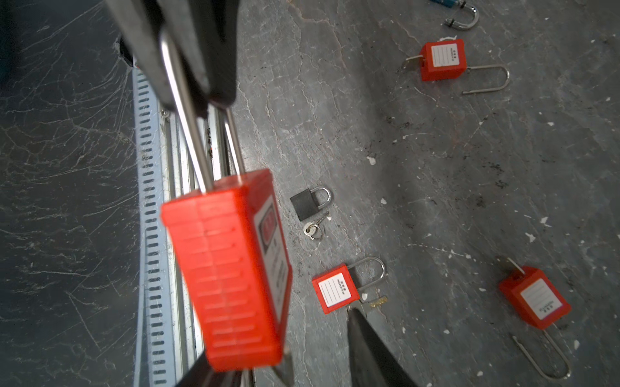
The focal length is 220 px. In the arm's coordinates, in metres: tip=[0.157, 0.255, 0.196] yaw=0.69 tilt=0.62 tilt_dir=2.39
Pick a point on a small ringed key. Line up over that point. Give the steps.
Small ringed key: at (313, 229)
Spot straight below the gripper: (293, 318)
Error right in the image ≈ 0.007 m
Error up in the image ≈ 0.034 m
Image right, in the arm's axes = (cos(yaw), sin(yaw)) = (cos(0.69), sin(0.69)) = (0.771, 0.637)
Image up, in the arm's axes = (-sin(yaw), cos(yaw)) = (-0.637, 0.771)
Move = error right × image right + error up × image up = 0.007 × (0.771, 0.637) + 0.034 × (-0.637, 0.771) = (-0.016, 0.031) m
Target = tip + move = (0.157, 0.255) + (-0.016, 0.031) = (0.141, 0.286) m
Length of the move = √((-0.016)² + 0.031²) = 0.035 m
Lined up before the move (within 0.02 m)? 0.035 ≥ 0.02, so no
